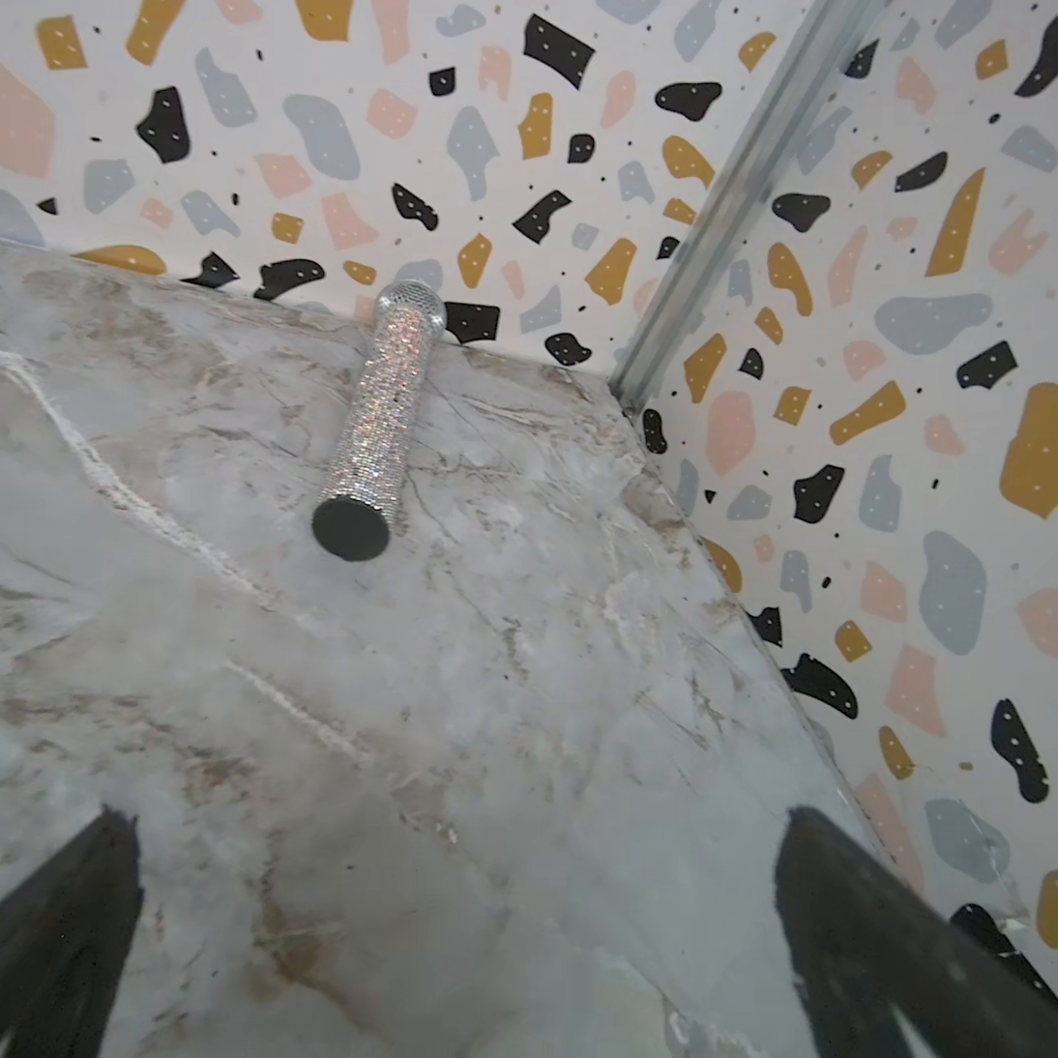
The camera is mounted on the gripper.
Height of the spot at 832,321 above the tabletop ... 132 millimeters
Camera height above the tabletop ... 235 millimeters
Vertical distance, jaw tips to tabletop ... 142 millimeters
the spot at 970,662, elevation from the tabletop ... 55 millimeters
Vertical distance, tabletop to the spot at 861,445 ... 91 millimeters
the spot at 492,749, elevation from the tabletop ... 0 millimeters
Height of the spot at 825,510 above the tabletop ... 47 millimeters
